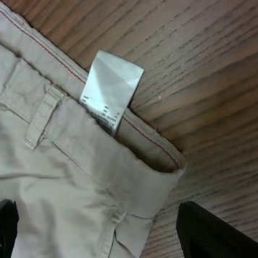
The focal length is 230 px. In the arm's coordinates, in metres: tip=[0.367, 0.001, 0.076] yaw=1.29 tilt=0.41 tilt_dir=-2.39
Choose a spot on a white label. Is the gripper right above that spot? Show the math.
White label: pixel (113, 90)
Where the gripper would land: (133, 156)
Error right in the picture ≈ -0.019 m
Error up in the picture ≈ 0.043 m
Picture right, in the arm's axes = (cos(yaw), sin(yaw)) = (cos(1.29), sin(1.29)) = (0.277, 0.961)
Picture up, in the arm's axes = (-sin(yaw), cos(yaw)) = (-0.961, 0.277)
Move = error right × picture right + error up × picture up = -0.019 × (0.277, 0.961) + 0.043 × (-0.961, 0.277) = (-0.047, -0.006) m
Target = tip + move = (0.367, 0.001) + (-0.047, -0.006) = (0.320, -0.005) m
Distance to move = √((-0.047)² + (-0.006)²) = 0.047 m
Lined up (within 0.02 m)? 0.047 ≥ 0.02, so no
